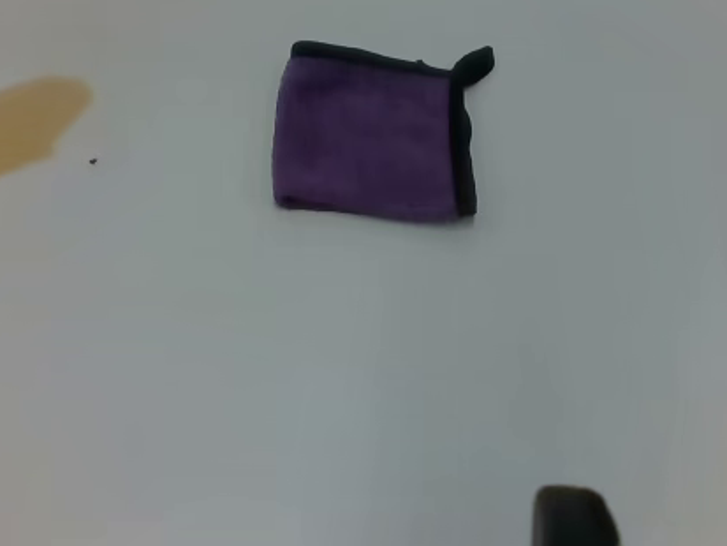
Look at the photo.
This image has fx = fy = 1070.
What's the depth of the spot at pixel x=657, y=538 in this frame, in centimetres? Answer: 49.8 centimeters.
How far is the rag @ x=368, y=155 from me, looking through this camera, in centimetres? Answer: 59.7 centimeters.
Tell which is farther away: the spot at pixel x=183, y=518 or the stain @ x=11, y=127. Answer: The stain @ x=11, y=127.
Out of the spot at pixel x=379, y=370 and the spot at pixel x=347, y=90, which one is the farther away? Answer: The spot at pixel x=347, y=90.
